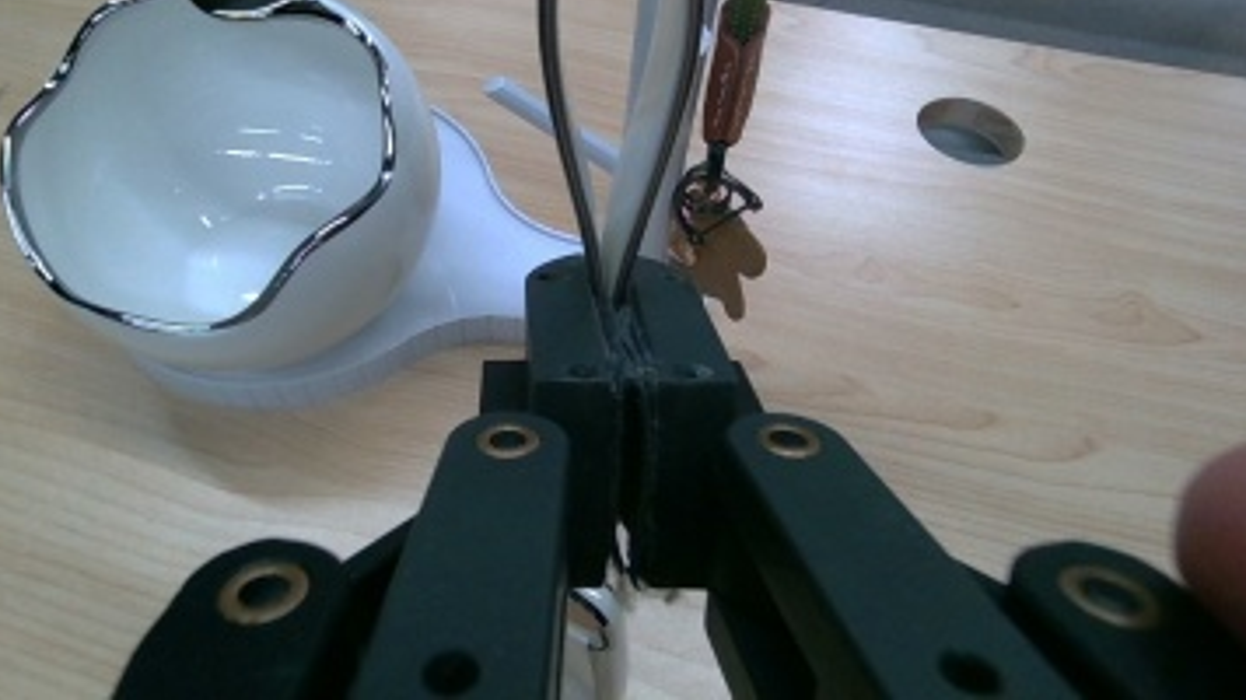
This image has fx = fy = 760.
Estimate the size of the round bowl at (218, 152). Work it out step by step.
True size ≈ 13.6 cm
Edge pixels: (66, 54), (394, 294)
Size in the image = √((394 − 66)² + (294 − 54)²) = 406 px
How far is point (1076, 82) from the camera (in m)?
0.392
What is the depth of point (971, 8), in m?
1.454
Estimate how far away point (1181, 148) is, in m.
0.361
